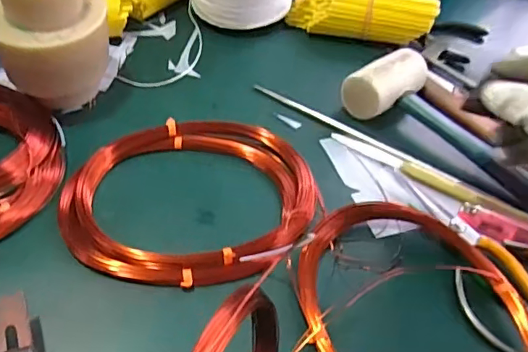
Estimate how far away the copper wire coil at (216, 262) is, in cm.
44.0
